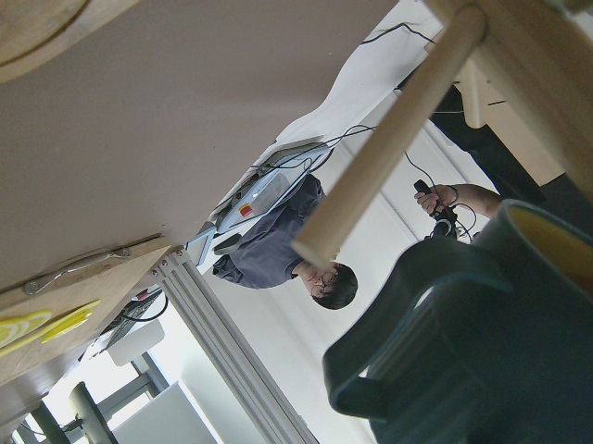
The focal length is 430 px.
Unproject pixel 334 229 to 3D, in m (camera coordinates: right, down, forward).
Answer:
(0.008, 0.001, 0.091)

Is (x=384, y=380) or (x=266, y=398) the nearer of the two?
(x=384, y=380)

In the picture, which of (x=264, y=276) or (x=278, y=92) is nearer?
(x=278, y=92)

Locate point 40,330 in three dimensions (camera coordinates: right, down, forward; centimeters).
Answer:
(-29.7, 12.3, 49.7)

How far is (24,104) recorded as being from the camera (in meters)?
0.215

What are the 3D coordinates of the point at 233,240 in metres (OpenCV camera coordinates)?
(-0.212, 0.051, 1.430)

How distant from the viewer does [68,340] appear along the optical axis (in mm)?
648

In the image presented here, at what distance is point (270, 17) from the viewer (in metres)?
0.287

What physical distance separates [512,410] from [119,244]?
0.448 metres

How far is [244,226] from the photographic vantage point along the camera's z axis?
1.402 metres

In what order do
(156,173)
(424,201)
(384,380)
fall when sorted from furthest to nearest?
(424,201) > (156,173) > (384,380)

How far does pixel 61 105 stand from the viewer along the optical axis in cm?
23.3

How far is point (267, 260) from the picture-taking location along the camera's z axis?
1.824 m

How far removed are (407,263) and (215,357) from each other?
0.558 m

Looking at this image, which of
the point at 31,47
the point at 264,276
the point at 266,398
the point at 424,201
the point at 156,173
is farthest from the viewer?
the point at 264,276

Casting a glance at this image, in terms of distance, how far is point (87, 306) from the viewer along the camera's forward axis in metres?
0.539

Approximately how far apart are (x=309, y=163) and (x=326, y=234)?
1.011 metres

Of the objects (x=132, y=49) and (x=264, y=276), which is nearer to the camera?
(x=132, y=49)

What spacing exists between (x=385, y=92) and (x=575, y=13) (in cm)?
102.6

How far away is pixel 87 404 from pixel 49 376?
0.764 feet

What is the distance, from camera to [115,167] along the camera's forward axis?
32.9cm

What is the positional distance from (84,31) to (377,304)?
0.564ft

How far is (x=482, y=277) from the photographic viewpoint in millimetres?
110
